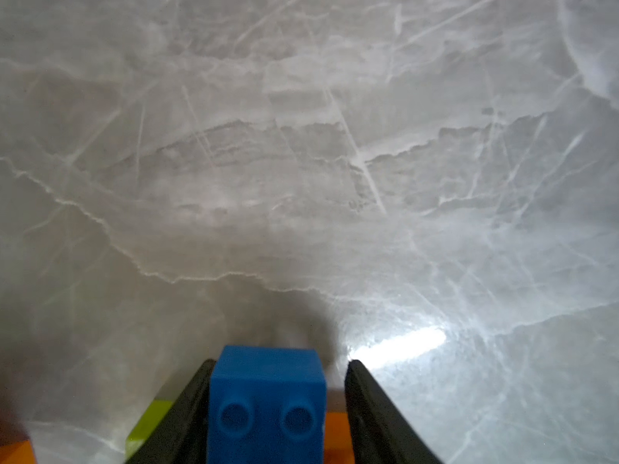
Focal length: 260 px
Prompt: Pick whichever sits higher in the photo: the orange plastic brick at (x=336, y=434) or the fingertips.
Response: In the photo, the fingertips appear higher than the orange plastic brick at (x=336, y=434).

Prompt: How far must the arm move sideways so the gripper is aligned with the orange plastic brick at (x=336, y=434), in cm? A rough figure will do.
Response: I'd say 2 cm to the right.

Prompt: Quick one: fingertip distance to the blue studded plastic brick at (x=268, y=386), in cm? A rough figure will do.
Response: About 3 cm straight-line.

